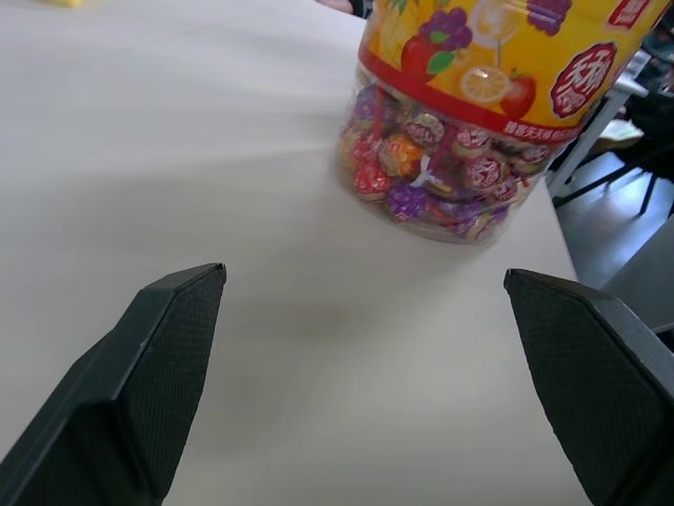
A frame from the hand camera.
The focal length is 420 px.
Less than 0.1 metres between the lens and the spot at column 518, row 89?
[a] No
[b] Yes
a
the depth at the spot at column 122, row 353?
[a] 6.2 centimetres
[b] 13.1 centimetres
a
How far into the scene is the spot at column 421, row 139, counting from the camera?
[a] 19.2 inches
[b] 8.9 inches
b
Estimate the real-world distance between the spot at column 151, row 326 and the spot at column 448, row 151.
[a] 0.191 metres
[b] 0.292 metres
a
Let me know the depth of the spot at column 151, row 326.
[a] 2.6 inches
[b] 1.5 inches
a
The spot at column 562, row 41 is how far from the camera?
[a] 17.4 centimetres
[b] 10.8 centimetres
a
